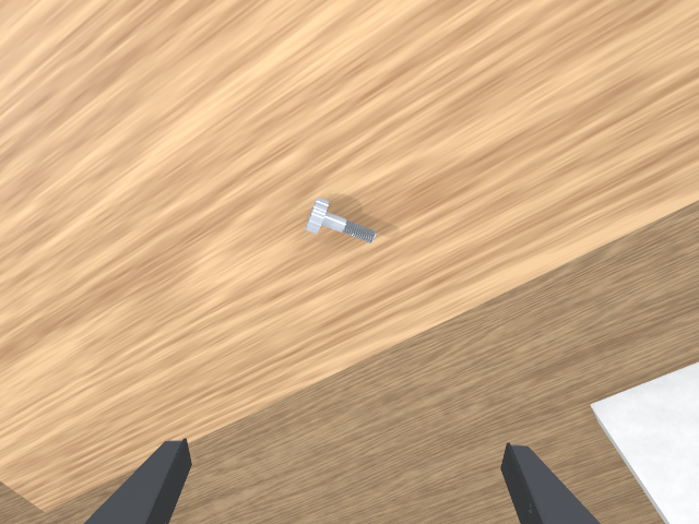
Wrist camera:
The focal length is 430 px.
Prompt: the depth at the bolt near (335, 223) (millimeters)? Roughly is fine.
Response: 230

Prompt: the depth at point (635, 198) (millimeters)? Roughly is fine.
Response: 236

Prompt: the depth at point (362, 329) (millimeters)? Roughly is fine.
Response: 276

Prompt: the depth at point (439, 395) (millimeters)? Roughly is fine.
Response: 1344

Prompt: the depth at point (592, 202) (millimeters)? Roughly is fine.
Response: 237

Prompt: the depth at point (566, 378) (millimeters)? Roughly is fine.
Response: 1307

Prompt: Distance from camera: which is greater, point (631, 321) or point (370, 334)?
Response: point (631, 321)

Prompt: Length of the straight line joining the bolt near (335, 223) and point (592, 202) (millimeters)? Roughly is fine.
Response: 144

